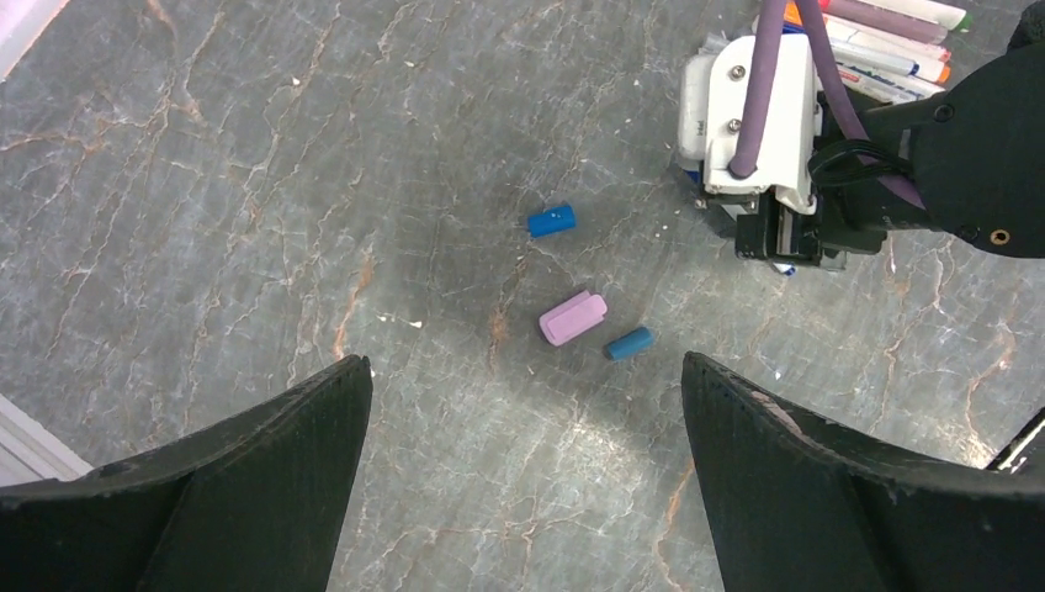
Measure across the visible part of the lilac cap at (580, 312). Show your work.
True size: about 4.4 cm
Endpoints: (545, 333), (602, 300)
Size in the image = sqrt((602 - 545)^2 + (333 - 300)^2) = 66 px
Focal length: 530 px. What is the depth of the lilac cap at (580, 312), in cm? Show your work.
Depth = focal length * true size / size in the image = 530 * 4.4 / 66 = 35.3 cm
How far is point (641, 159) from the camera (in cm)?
36.6
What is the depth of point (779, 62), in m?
0.19
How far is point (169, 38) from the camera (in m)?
0.36
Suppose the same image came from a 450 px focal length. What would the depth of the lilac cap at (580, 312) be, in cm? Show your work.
Depth = focal length * true size / size in the image = 450 * 4.4 / 66 = 30.0 cm
